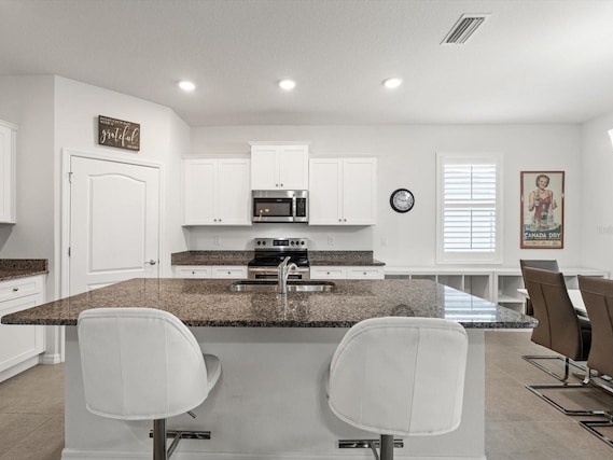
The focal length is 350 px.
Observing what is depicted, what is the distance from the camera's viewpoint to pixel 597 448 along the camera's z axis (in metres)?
2.11

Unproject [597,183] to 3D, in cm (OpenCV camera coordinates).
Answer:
(364, -58, 456)

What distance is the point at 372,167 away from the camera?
14.4ft

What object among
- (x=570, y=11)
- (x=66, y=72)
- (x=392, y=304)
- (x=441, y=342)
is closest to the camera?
(x=441, y=342)

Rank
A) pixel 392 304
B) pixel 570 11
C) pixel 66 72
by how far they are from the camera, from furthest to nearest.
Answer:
pixel 66 72 > pixel 570 11 > pixel 392 304

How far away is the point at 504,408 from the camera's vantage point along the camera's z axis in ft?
8.42

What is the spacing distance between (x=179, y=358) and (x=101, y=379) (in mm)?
293

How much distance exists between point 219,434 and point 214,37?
8.60 feet

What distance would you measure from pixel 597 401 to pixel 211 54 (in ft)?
13.1

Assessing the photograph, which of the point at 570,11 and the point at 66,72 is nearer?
the point at 570,11

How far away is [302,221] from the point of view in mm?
4302

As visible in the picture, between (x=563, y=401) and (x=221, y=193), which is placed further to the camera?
(x=221, y=193)

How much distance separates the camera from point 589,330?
2738 mm

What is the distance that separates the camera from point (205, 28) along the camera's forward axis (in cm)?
248

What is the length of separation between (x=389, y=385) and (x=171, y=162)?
3738mm

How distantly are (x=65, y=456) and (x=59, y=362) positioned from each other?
188cm

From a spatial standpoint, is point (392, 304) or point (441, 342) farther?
point (392, 304)

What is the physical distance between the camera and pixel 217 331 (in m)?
1.75

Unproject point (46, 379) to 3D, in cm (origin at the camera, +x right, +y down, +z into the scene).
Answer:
(-219, 126, 288)

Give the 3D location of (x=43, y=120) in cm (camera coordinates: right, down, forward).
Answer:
(-245, -102, 318)

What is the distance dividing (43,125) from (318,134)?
306 cm

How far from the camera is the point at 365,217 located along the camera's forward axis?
4395mm

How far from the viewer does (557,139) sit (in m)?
4.83
